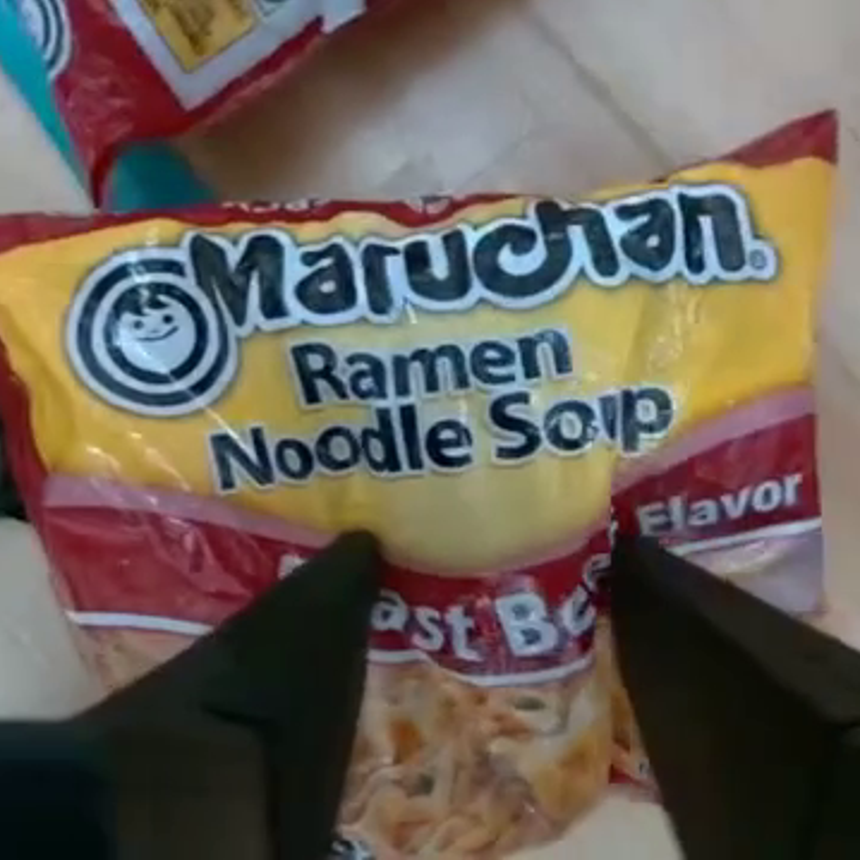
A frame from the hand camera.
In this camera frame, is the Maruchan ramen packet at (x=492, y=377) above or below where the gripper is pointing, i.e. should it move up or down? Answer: Up.
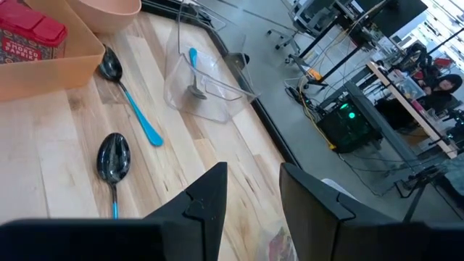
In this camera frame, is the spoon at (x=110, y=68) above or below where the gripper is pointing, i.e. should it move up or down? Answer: Up.
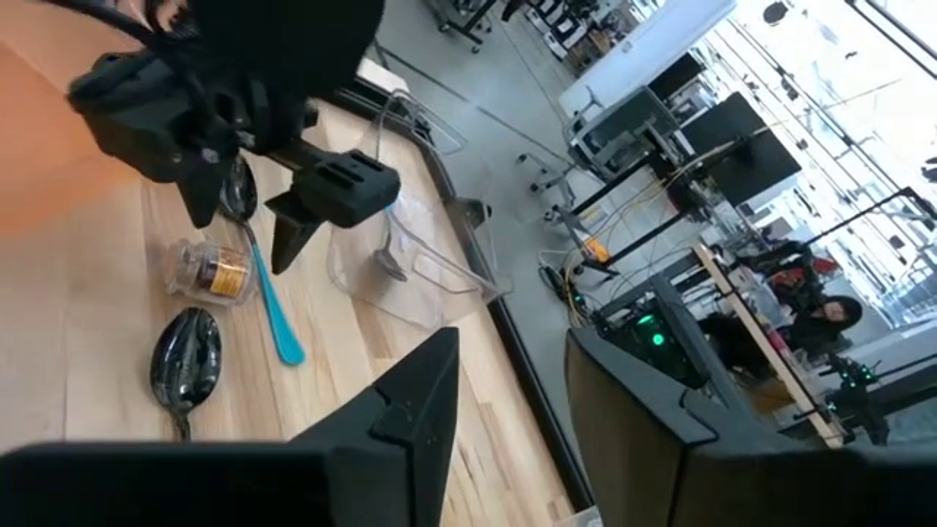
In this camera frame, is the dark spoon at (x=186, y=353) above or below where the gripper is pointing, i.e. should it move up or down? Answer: Down.
